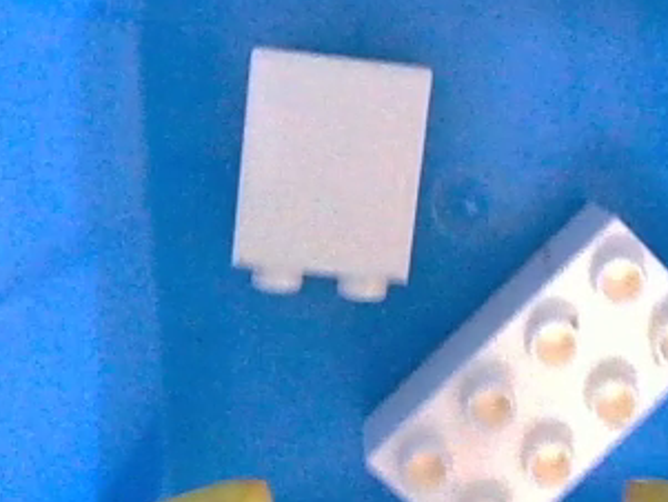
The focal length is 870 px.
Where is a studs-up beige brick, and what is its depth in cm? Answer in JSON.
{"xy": [549, 385], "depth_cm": 15.8}
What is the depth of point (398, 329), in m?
0.17
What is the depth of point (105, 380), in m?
0.14
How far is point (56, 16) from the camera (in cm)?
12.7
